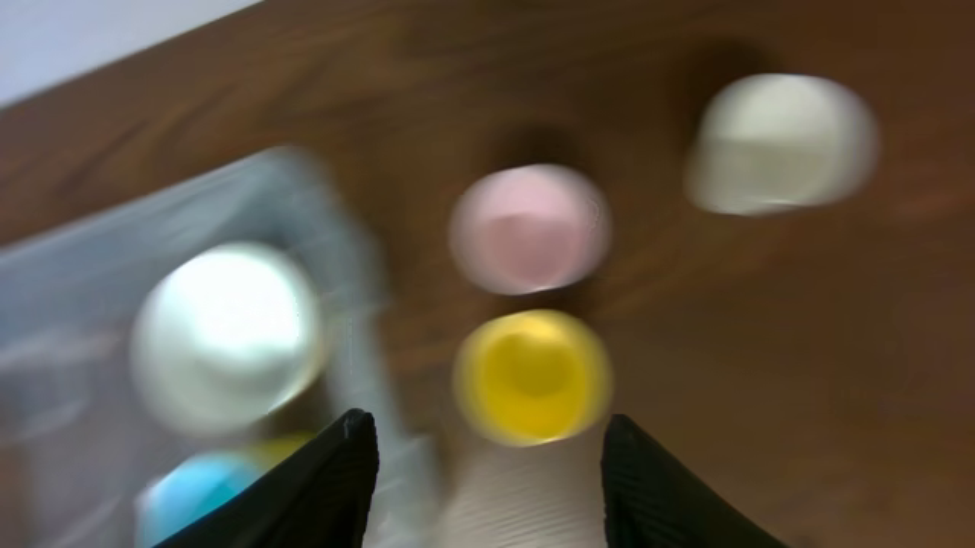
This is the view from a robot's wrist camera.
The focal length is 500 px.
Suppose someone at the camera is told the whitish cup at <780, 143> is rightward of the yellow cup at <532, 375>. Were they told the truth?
yes
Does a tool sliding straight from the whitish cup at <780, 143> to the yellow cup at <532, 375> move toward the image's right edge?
no
